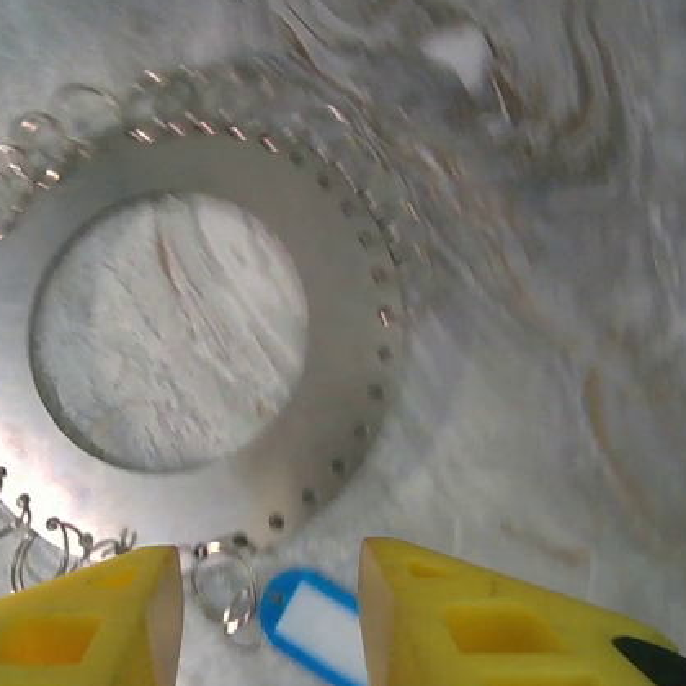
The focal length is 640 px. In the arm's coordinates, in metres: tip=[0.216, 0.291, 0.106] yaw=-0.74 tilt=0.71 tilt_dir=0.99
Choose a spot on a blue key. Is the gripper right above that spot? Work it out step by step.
Blue key: pixel (312, 634)
Spot straight below the gripper: (314, 538)
Error right in the picture ~ -0.002 m
Error up in the picture ~ -0.025 m
Picture right, in the arm's axes = (cos(yaw), sin(yaw)) = (cos(-0.74), sin(-0.74)) = (0.738, -0.674)
Picture up, in the arm's axes = (-sin(yaw), cos(yaw)) = (0.674, 0.738)
Move = error right * picture right + error up * picture up = -0.002 * (0.738, -0.674) + (-0.025) * (0.674, 0.738) = (-0.018, -0.017) m
Goal = tip + move = (0.216, 0.291) + (-0.018, -0.017) = (0.198, 0.274) m
Distance to move = sqrt((-0.018)**2 + (-0.017)**2) = 0.025 m
Lined up (within 0.02 m)? 0.025 >= 0.02, so no
